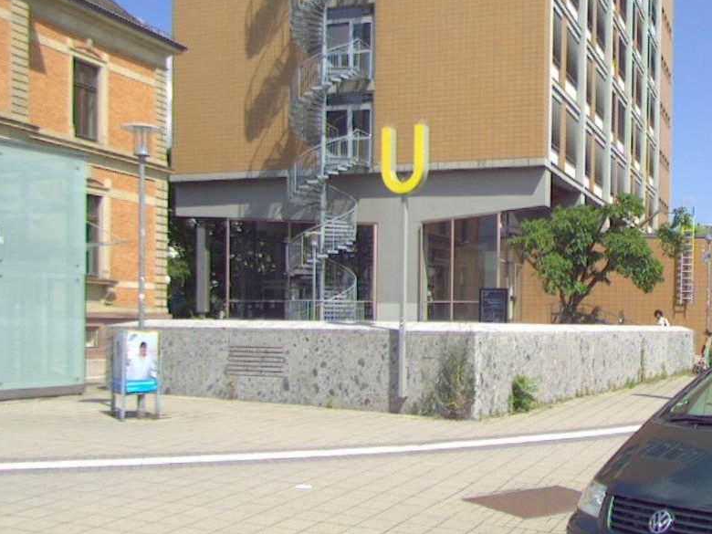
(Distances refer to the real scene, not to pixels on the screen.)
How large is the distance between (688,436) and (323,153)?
34022 mm

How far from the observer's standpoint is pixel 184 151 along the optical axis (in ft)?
143

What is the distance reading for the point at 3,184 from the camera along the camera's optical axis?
16124 millimetres

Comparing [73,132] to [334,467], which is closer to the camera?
[334,467]

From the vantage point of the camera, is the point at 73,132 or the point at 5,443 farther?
the point at 73,132

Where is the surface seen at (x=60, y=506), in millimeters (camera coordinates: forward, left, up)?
(7956, 2469, -1956)

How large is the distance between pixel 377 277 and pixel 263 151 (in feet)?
25.1

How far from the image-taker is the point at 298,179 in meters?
41.4

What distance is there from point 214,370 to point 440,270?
29637mm

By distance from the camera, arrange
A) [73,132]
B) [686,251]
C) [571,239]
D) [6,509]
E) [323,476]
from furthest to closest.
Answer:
[686,251]
[571,239]
[73,132]
[323,476]
[6,509]

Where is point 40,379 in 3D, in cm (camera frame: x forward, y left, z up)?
(1651, 538, -191)

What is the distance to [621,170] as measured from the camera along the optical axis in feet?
177

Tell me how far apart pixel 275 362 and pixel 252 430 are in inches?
146

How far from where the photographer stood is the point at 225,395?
16.4 metres

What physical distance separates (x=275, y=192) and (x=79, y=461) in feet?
106

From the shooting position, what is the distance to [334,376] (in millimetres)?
15138

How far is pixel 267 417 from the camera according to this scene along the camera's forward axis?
13.5 metres

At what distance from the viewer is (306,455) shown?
10.3m

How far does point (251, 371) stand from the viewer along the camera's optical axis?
1614 cm

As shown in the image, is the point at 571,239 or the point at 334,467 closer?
the point at 334,467

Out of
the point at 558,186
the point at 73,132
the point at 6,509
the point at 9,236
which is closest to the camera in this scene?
the point at 6,509

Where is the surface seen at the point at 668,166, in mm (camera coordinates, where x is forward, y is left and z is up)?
(74270, -26293, 8209)

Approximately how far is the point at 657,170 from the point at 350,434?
6071 cm
